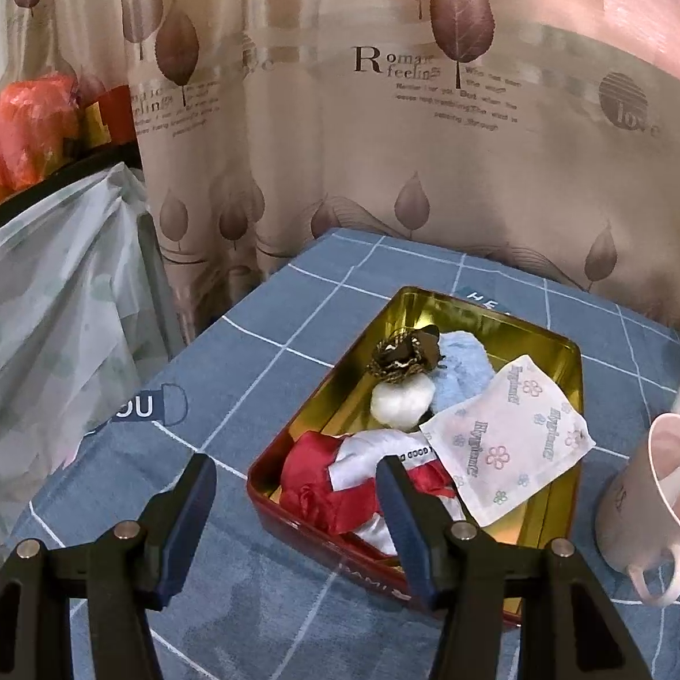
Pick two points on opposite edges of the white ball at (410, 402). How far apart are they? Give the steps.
Actual span ≈ 4.6 cm
Opposite edges: (370, 411), (433, 397)
Span in the image = √((433 - 370)² + (411 - 397)²) = 65 px
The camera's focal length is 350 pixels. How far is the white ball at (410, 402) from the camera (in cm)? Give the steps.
Depth = focal length × actual span / span in the image = 350 × 4.6 / 65 = 24.8 cm
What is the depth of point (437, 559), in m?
0.066
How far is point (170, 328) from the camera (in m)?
0.759
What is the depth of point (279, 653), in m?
0.145
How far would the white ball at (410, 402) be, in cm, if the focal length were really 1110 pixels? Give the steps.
Depth = focal length × actual span / span in the image = 1110 × 4.6 / 65 = 78.6 cm
